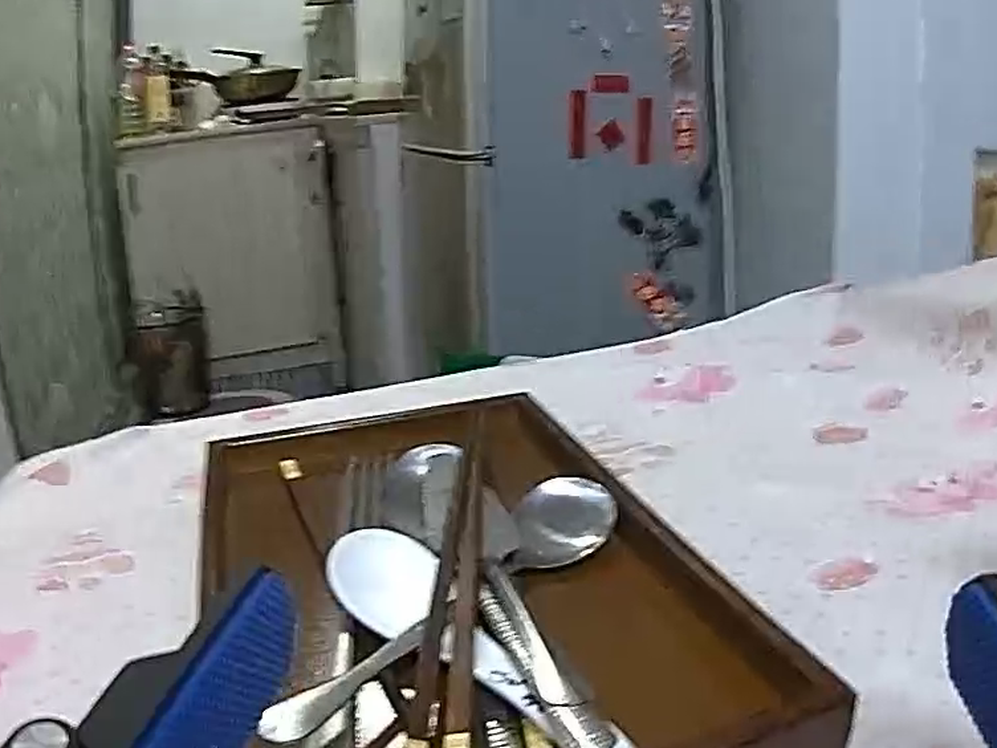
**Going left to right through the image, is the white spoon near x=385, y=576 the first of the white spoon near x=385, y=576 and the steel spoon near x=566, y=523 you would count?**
Yes.

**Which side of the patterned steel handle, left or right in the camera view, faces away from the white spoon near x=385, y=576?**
Right.

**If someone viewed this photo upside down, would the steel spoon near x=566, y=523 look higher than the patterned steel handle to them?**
No.

